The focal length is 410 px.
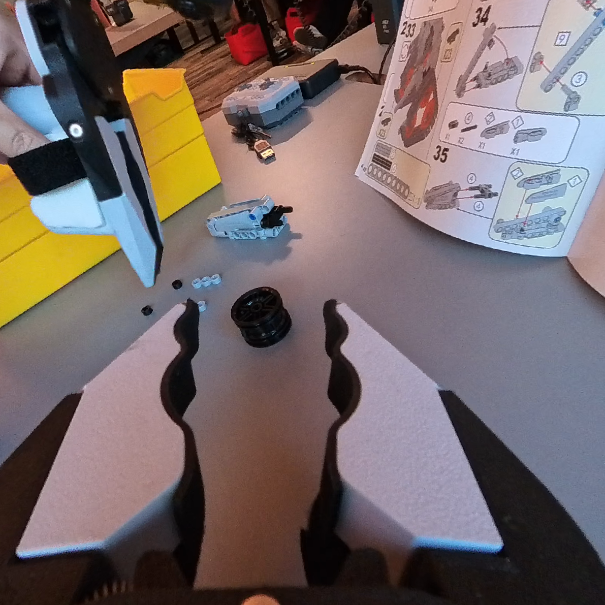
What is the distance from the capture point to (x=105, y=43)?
9.81 inches

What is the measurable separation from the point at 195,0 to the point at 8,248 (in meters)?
0.25

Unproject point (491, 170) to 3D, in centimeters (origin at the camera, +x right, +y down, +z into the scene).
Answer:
(8.9, -6.1, 21.0)

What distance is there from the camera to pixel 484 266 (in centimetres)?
22.5

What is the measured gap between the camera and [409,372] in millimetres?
100

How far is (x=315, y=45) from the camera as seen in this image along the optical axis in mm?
3293

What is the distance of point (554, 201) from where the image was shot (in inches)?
7.87

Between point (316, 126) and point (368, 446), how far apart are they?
0.43m

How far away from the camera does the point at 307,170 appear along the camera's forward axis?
0.38m

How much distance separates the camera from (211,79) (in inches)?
171.70

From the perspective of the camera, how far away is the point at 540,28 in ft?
0.60

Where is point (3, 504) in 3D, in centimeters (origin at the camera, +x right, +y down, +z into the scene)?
(-5.0, 3.4, 6.1)

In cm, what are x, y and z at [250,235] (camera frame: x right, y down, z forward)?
(-4.3, -5.0, 32.2)

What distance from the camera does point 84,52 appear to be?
0.21m

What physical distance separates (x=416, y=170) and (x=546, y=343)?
0.13 metres

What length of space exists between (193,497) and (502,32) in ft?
0.74
